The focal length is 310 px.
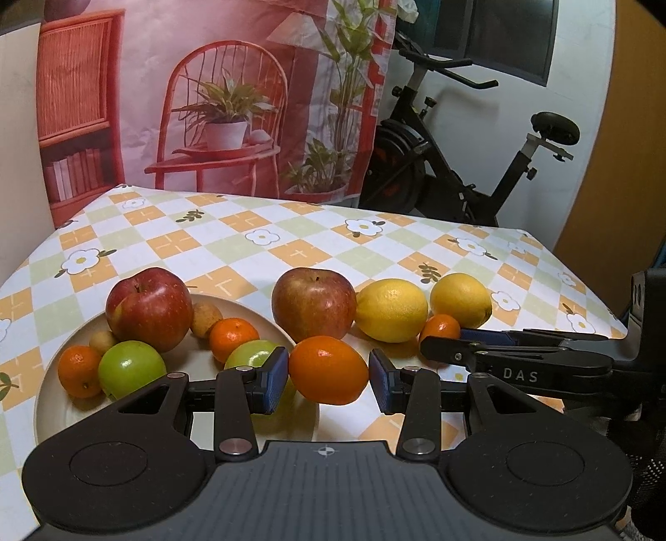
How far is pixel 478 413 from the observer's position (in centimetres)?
7.1

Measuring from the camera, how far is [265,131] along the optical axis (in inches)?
34.77

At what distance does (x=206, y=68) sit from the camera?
0.625 meters

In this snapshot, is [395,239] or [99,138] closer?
[395,239]

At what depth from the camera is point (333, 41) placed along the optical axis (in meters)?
0.837

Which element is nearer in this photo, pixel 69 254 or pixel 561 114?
pixel 69 254

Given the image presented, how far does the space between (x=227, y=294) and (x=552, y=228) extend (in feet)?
4.731

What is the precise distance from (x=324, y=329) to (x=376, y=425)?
0.255 feet

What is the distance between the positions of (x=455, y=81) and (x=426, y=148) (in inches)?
18.45

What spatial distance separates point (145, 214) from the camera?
0.395 metres

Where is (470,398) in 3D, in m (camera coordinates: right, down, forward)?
(0.045, 0.036, 0.085)

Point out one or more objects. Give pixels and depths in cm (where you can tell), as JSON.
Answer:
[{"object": "checked flower cloth", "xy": [291, 246], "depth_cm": 37.7}, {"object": "exercise bike", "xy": [431, 150], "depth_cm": 120.1}, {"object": "small orange", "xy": [440, 328]}, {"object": "printed backdrop", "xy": [208, 96], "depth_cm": 68.2}, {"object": "cream plate", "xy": [54, 410]}, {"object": "red apple", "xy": [146, 308], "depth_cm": 17.6}]

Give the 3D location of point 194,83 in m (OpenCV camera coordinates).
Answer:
(-0.339, -0.509, 0.630)

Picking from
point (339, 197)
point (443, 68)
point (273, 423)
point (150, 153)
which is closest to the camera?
point (273, 423)

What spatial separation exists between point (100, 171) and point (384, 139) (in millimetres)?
1157

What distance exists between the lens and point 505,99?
1.078m

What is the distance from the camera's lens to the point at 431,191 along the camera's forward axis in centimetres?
128.4

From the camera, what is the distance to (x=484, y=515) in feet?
0.122
